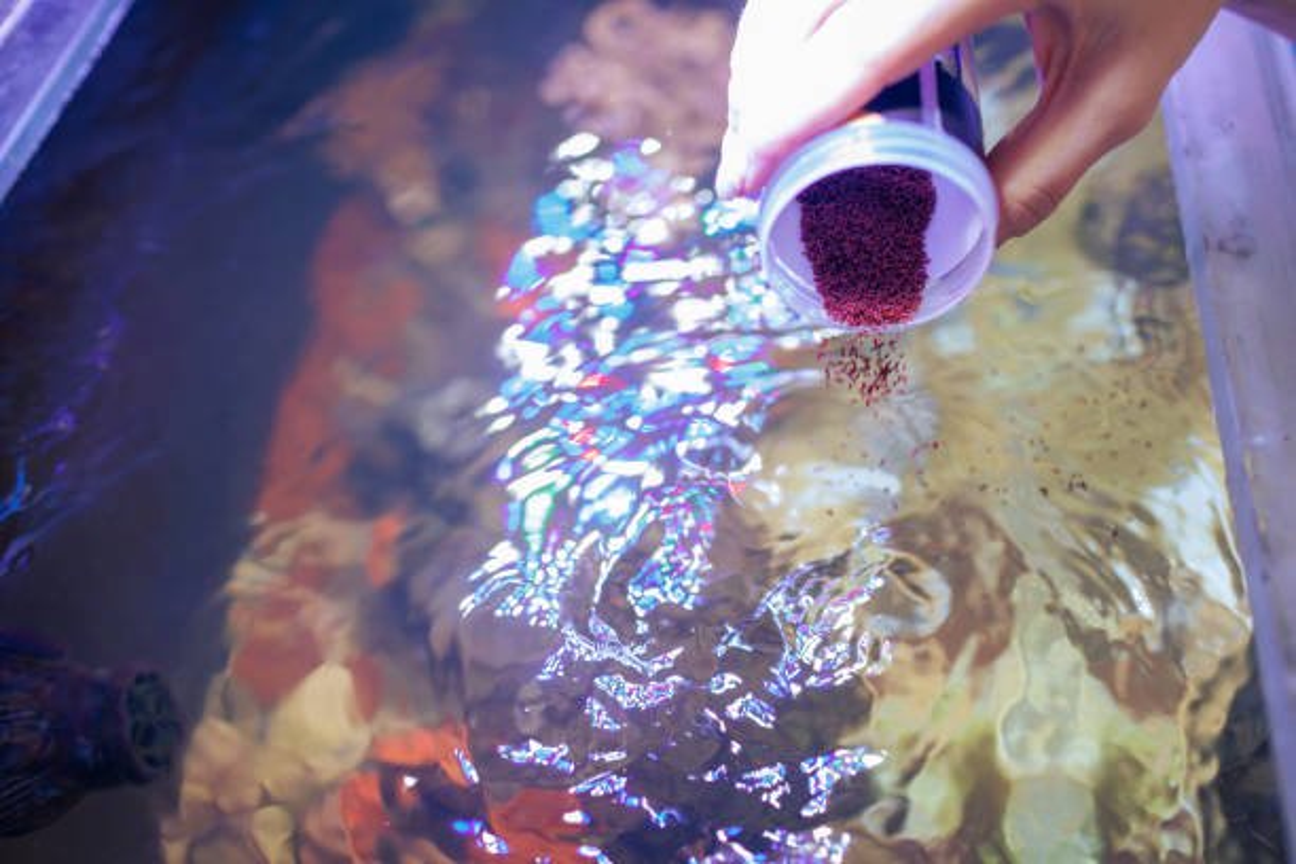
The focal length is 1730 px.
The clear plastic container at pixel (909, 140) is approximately 7 centimeters in width.
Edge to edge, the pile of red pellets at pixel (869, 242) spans 3 centimeters.
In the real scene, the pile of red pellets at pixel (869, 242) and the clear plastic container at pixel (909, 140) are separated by 4 centimeters, point to point.
